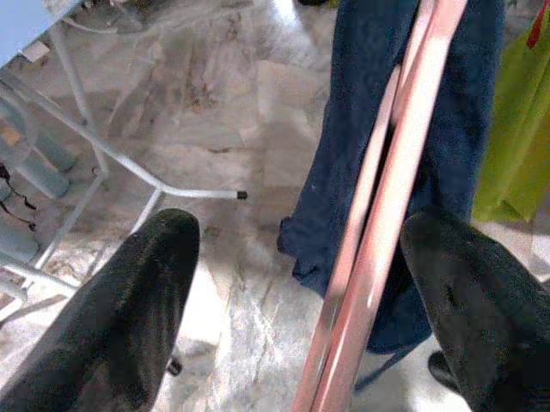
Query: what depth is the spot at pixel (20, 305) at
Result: Roughly 0.863 metres.
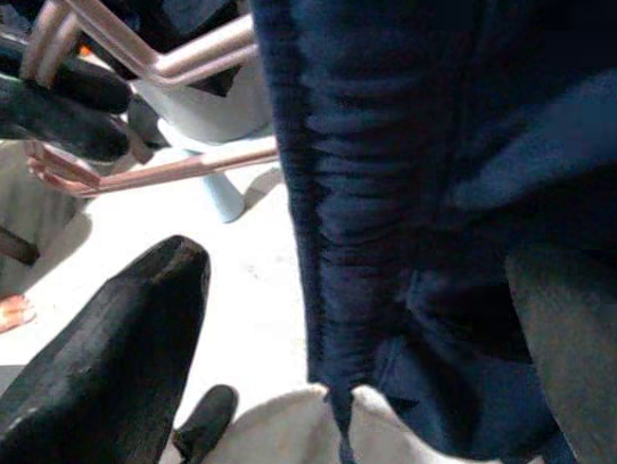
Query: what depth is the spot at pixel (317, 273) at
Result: Roughly 0.121 metres.
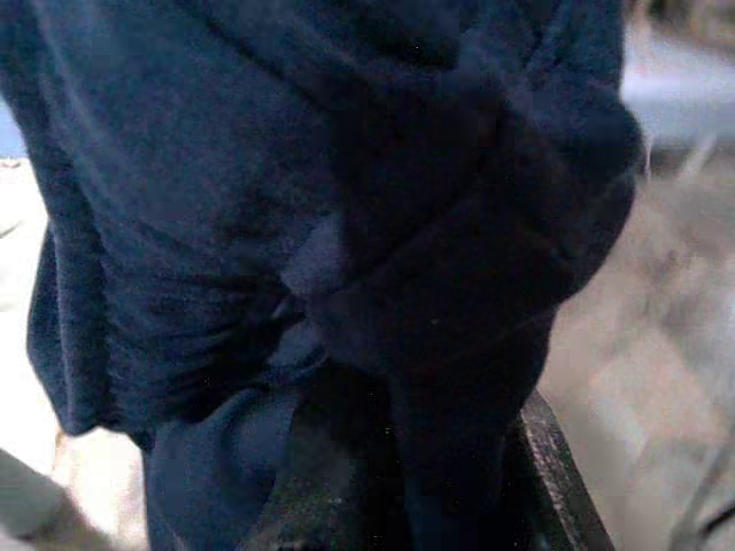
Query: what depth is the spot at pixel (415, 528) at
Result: Roughly 0.063 metres.
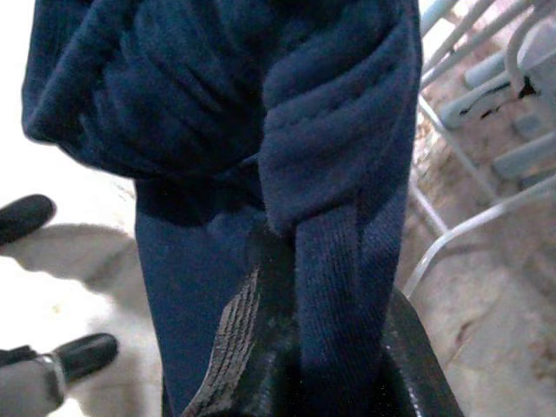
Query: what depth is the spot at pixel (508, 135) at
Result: Roughly 1.108 metres.
